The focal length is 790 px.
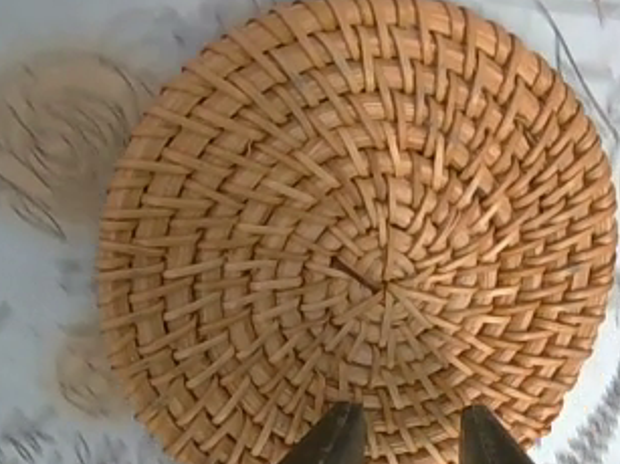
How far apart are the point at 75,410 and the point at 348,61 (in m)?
0.08

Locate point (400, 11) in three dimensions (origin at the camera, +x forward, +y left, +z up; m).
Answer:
(0.134, -0.015, 0.037)

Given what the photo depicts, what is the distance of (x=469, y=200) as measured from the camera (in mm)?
142

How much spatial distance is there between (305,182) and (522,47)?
0.149 feet

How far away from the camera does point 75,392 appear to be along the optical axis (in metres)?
0.14

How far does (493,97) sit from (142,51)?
0.195ft

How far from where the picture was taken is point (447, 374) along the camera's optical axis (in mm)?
148

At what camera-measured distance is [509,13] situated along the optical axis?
144mm

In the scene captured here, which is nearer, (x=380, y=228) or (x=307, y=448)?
(x=307, y=448)

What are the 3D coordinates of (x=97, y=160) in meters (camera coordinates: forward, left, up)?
(0.137, 0.034, 0.011)

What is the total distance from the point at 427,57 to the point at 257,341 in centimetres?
5.7

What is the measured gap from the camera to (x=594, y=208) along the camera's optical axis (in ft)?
0.48

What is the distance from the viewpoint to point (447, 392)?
0.489 feet

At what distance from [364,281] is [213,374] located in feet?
0.10

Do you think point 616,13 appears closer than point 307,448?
No

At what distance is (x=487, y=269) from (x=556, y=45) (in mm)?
44

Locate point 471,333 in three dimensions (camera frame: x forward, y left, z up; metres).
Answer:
(0.148, -0.031, -0.019)

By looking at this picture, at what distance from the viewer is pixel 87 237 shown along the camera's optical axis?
139 mm

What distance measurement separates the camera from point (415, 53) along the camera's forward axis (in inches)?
5.35

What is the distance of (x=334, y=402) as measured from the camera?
0.14m
